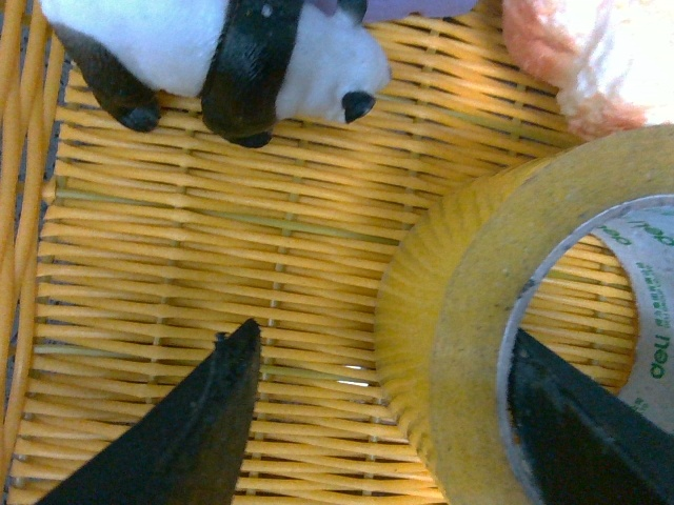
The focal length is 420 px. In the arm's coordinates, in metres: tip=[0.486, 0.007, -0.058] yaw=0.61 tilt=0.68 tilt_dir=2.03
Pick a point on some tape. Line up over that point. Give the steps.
Tape: at (464, 276)
Where the gripper would land: (357, 331)
Offset right in the image ≈ 0.011 m
Offset up in the image ≈ 0.013 m
Image right, in the arm's axes = (cos(yaw), sin(yaw)) = (cos(0.61), sin(0.61)) = (0.820, 0.573)
Image up, in the arm's axes = (-sin(yaw), cos(yaw)) = (-0.573, 0.820)
Move = offset right × image right + offset up × image up = 0.011 × (0.820, 0.573) + 0.013 × (-0.573, 0.820) = (0.002, 0.017) m
New position = tip + move = (0.486, 0.007) + (0.002, 0.017) = (0.488, 0.024) m
Length of the move = √(0.002² + 0.017²) = 0.017 m
Lined up already (within 0.02 m)? 0.017 < 0.02, so yes
